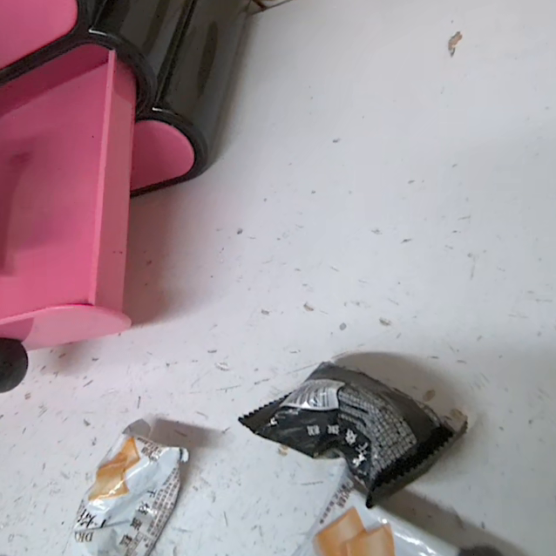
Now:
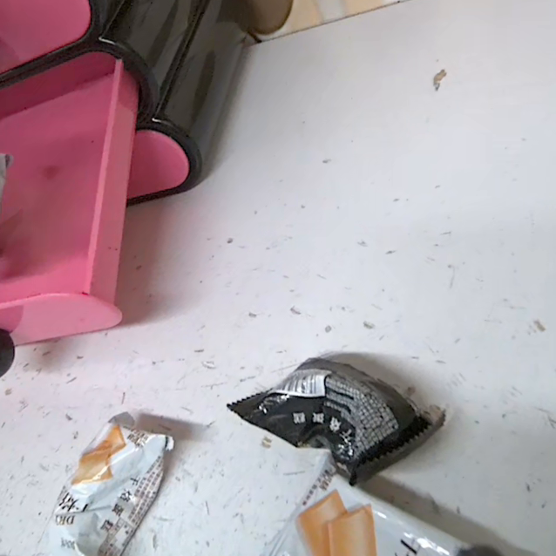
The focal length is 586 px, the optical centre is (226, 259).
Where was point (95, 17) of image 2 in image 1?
[82, 8]
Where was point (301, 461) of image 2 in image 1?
[318, 471]
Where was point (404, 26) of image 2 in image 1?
out of view
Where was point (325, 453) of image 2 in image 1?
[342, 464]
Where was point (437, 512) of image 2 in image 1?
[461, 528]
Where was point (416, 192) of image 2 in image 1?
[432, 171]
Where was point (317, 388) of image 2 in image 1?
[330, 400]
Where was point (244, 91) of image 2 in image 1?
[249, 65]
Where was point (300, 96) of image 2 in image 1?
[307, 67]
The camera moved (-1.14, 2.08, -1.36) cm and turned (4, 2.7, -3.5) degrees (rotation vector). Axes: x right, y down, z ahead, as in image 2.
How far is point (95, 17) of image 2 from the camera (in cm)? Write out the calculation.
Same point in image 1: (82, 8)
Lens distortion: small, but non-square pixels can throw off triangulation
Depth ≈ 34.8 cm
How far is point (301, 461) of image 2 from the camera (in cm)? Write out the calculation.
Same point in image 1: (318, 471)
Lens distortion: small, but non-square pixels can throw off triangulation
Depth ≈ 26.6 cm
